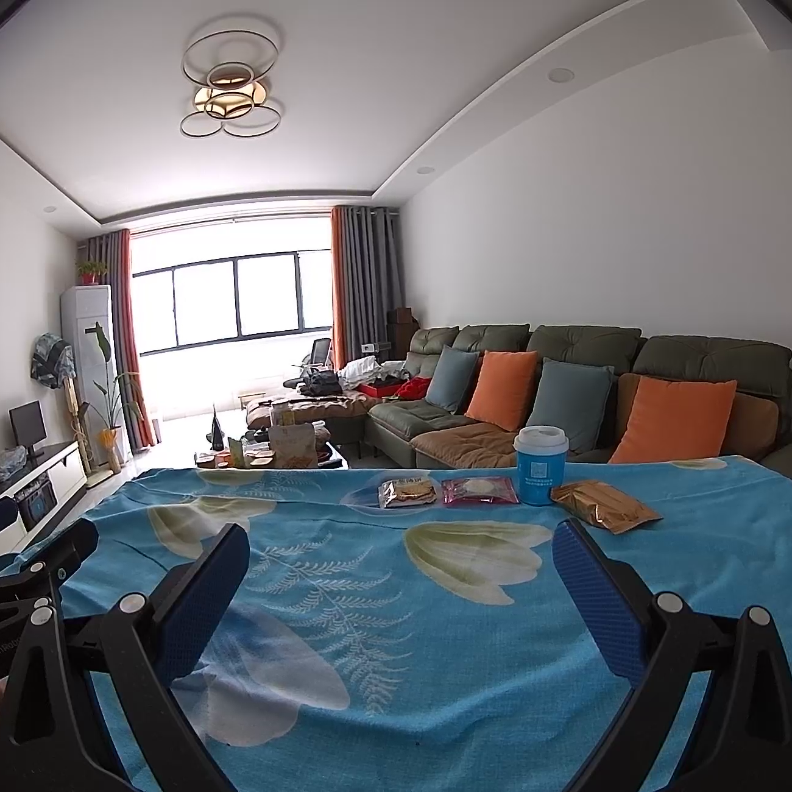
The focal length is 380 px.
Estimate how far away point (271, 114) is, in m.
1.479
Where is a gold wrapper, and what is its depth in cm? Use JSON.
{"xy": [604, 515], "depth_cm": 27.6}
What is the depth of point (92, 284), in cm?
220.5
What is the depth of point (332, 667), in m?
0.169
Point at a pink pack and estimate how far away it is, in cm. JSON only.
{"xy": [480, 491], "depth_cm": 37.1}
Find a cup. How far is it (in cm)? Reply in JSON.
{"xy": [540, 465], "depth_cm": 33.0}
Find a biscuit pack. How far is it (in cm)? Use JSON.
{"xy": [407, 492], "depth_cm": 36.9}
